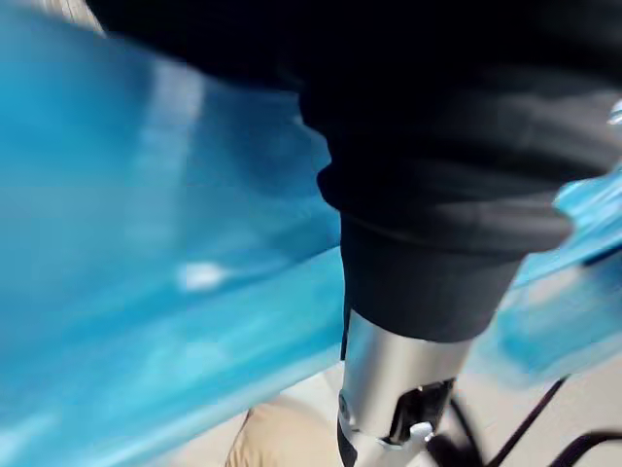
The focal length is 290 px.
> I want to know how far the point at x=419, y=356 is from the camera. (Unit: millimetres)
134 mm.
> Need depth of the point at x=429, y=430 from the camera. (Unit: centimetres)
15.1 cm.
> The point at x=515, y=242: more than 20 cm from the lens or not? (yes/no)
No.
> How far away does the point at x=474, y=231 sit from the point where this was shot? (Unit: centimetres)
9.7 cm.
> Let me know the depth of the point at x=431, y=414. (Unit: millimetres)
150 mm.
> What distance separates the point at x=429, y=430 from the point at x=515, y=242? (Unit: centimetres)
11.0 cm.
